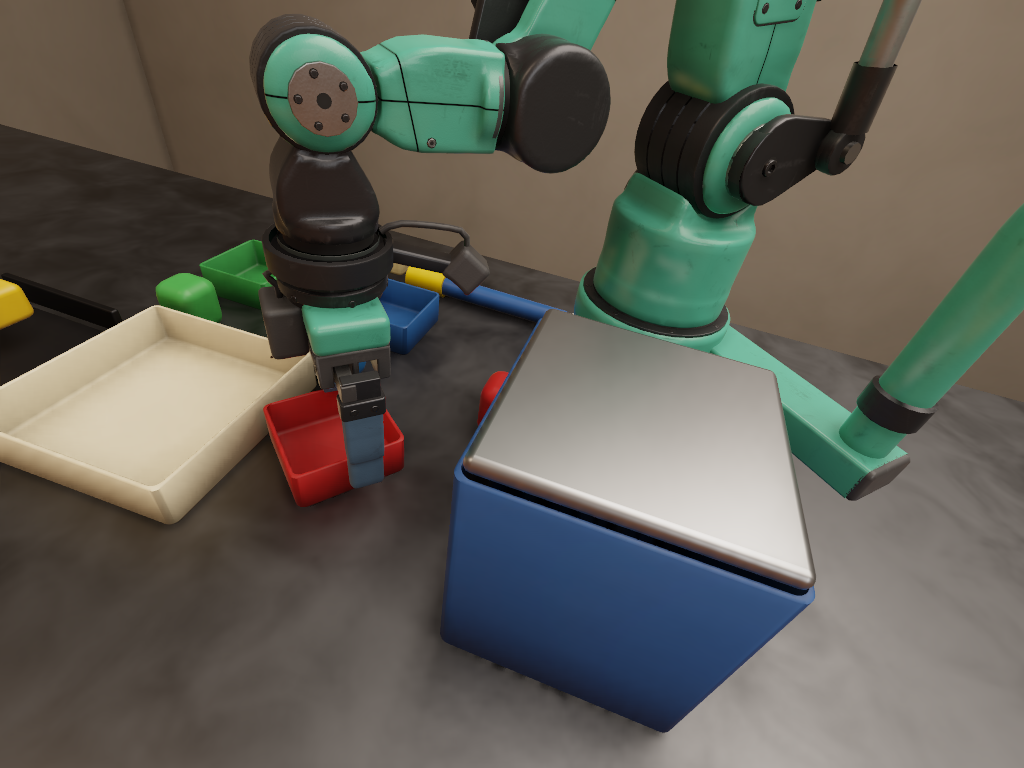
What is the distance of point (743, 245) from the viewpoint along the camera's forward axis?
0.950ft

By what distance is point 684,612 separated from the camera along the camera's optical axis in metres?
0.16

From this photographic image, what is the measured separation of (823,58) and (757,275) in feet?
2.22

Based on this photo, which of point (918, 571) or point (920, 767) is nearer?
point (920, 767)

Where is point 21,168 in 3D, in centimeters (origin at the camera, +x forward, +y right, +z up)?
(61.3, -63.0, 27.7)

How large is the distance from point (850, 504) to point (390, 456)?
1.103 feet

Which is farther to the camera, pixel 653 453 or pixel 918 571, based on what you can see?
pixel 918 571

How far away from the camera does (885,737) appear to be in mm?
237

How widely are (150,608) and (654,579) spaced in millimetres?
244

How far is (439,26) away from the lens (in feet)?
5.43

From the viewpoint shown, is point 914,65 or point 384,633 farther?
point 914,65

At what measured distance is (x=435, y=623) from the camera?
250mm

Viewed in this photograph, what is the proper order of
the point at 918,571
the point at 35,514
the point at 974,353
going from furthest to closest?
the point at 918,571
the point at 35,514
the point at 974,353

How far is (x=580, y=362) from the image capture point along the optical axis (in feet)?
0.69

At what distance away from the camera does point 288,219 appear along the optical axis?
196mm

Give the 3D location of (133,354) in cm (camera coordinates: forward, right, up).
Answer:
(36.7, -29.1, 2.3)

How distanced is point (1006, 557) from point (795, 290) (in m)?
1.69

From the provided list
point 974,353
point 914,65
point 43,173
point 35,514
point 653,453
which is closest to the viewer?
point 653,453

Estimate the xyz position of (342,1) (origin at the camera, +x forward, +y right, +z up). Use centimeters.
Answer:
(170.4, -60.5, 136.6)

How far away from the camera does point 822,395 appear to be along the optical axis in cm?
30.2

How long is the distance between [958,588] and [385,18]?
2.12m

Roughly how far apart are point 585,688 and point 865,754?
0.14 metres

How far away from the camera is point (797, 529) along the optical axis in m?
0.15
